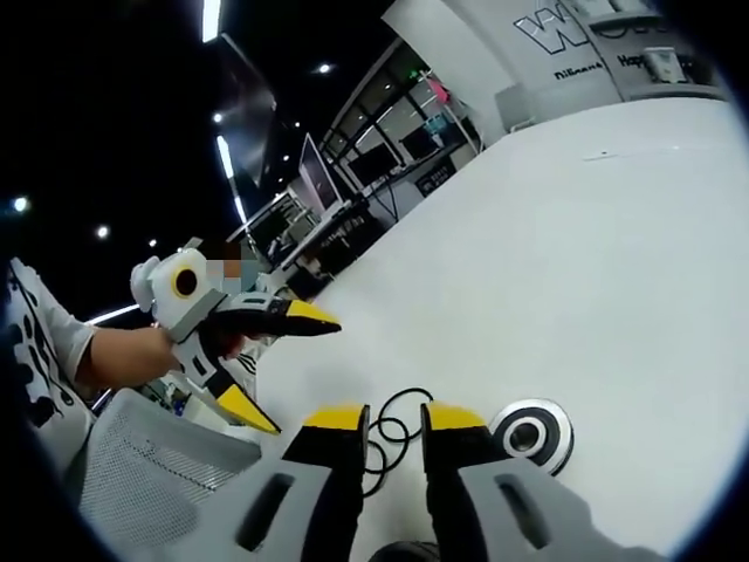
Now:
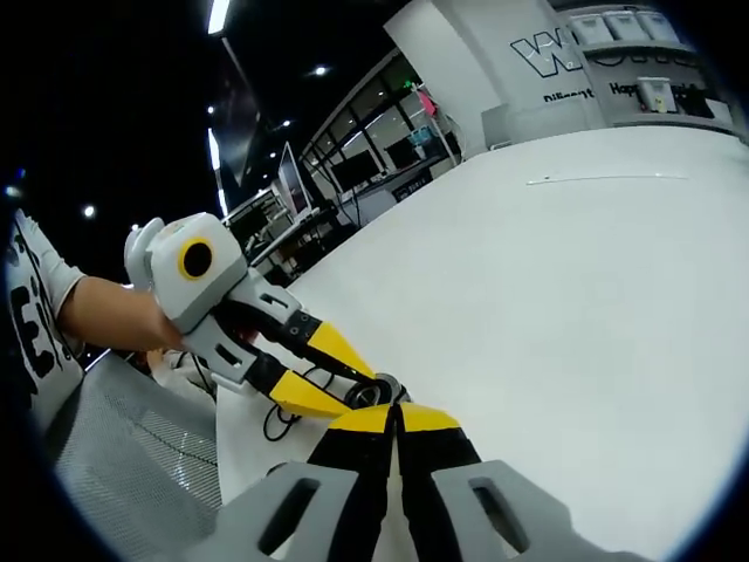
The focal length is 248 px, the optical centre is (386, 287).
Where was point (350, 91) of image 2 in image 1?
[357, 87]
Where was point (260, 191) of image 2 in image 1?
[277, 195]
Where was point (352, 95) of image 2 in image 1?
[359, 90]
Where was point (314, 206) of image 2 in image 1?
[345, 199]
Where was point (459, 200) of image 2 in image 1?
[512, 180]
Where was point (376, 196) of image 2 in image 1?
[399, 188]
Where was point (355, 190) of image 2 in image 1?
[373, 185]
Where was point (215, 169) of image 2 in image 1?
[229, 176]
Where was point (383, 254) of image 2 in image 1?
[443, 244]
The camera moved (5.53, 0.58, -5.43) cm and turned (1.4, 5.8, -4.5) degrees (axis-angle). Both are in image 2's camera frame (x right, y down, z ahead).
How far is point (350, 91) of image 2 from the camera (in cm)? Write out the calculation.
In image 1: (357, 87)
Lens distortion: too large to triangulate
Estimated depth ≈ 308.8 cm
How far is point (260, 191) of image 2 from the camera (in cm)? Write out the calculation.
In image 1: (277, 195)
Lens distortion: too large to triangulate
Estimated depth ≈ 456.9 cm
